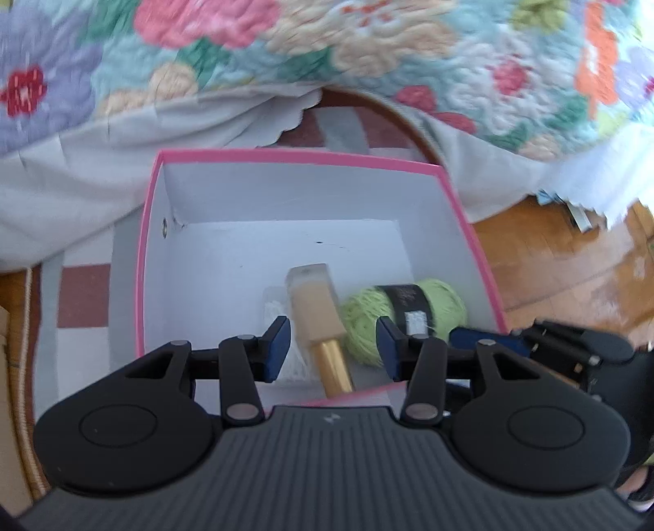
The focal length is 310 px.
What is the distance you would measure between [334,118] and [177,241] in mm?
245

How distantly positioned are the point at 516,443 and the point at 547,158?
0.422m

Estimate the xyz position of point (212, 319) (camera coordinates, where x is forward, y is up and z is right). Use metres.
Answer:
(0.276, -0.064, -0.114)

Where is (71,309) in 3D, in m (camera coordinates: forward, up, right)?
(0.225, -0.059, -0.266)

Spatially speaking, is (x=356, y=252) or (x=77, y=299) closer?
(x=77, y=299)

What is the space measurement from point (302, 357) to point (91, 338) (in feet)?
0.694

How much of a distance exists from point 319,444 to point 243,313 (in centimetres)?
25.3

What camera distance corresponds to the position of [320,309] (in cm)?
24.7

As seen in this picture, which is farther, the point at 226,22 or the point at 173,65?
the point at 173,65

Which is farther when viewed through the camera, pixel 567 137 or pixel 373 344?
pixel 567 137

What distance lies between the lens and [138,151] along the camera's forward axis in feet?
0.850

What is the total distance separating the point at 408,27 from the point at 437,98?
9.7 cm

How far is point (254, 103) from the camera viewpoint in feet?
1.019

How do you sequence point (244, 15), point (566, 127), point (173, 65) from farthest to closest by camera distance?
point (566, 127) → point (173, 65) → point (244, 15)

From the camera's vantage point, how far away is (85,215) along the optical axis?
9.53 inches

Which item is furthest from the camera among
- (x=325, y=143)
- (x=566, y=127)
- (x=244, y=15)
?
(x=325, y=143)

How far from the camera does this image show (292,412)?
0.200 ft

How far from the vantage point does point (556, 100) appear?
0.773ft

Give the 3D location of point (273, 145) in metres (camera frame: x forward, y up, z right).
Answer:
(0.361, 0.134, -0.071)

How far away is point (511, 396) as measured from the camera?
0.190 ft

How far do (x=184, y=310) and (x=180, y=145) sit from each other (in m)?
0.178

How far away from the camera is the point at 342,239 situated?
0.367 metres

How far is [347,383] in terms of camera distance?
8.94 inches
